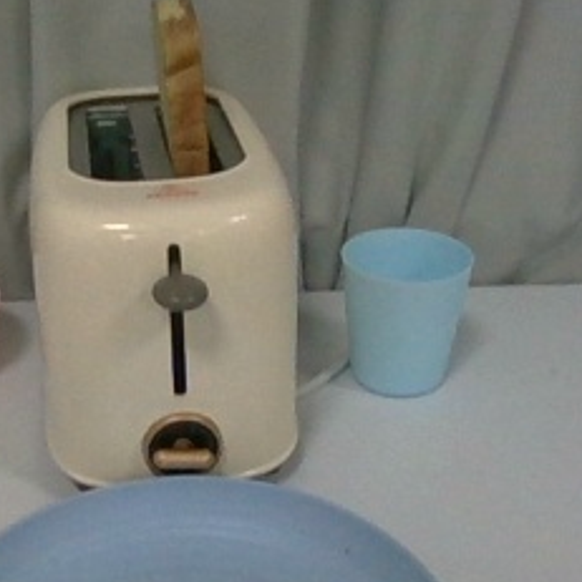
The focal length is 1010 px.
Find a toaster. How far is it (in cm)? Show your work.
Position in the image: (165, 278)
Edges: (37, 292), (298, 275)
Span in pixels = sqrt((298 - 37)**2 + (292 - 275)**2) = 262 px
Physical span ~ 12.4 cm
Depth = focal length * physical span / span in pixels = 1010 * 12.4 / 262 = 47.8 cm
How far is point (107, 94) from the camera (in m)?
0.611
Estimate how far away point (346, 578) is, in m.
0.451
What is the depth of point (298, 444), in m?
0.562
